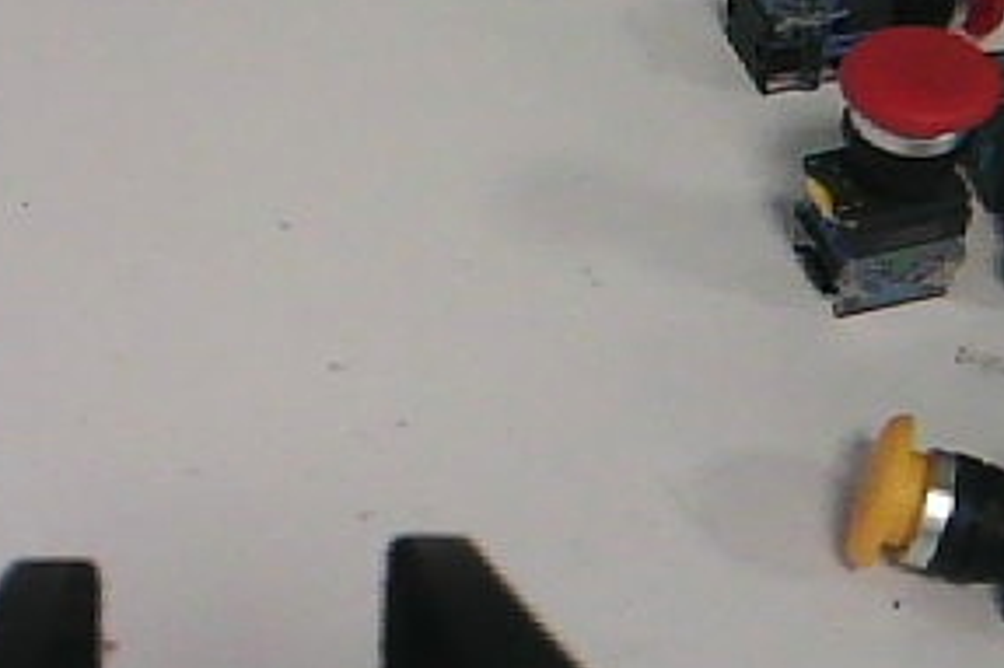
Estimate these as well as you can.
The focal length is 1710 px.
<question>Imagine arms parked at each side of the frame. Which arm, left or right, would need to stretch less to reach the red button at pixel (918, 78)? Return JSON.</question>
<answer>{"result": "right"}</answer>
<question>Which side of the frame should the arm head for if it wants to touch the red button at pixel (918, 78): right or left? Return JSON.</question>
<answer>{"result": "right"}</answer>
